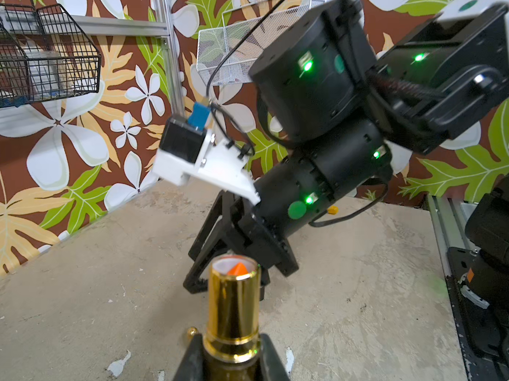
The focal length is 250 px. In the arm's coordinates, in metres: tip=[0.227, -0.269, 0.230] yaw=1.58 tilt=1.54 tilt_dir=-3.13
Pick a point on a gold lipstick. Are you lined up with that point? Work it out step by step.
Gold lipstick: at (232, 298)
Spot straight below the gripper: (233, 348)
Error right in the image ≈ 0.002 m
Error up in the image ≈ -0.009 m (measured parallel to the ground, though from here the point appears above the landing spot)
Image right, in the arm's axes = (cos(yaw), sin(yaw)) = (cos(1.58), sin(1.58)) = (-0.009, 1.000)
Image up, in the arm's axes = (-sin(yaw), cos(yaw)) = (-1.000, -0.009)
Move = error right * image right + error up * image up = 0.002 * (-0.009, 1.000) + (-0.009) * (-1.000, -0.009) = (0.009, 0.002) m
Goal = tip + move = (0.227, -0.269) + (0.009, 0.002) = (0.236, -0.267) m
Distance to move = sqrt(0.009^2 + 0.002^2) = 0.009 m
Lined up (within 0.02 m)? 0.009 < 0.02, so yes
